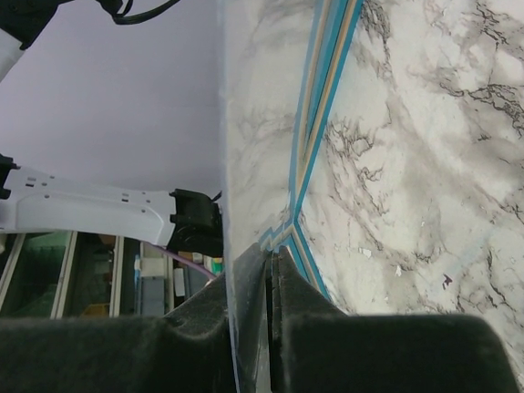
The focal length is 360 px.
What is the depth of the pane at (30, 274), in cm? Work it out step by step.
Real size ≈ 28.8 cm
Edge pixels: (14, 270), (57, 281)
Apparent size = √((57 − 14)² + (281 − 270)²) = 44 px
Distance = focal length × real size / apparent size = 360 × 28.8 / 44 = 235.6 cm
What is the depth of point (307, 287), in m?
0.096
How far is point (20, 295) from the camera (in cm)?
226.5
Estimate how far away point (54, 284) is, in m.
2.369
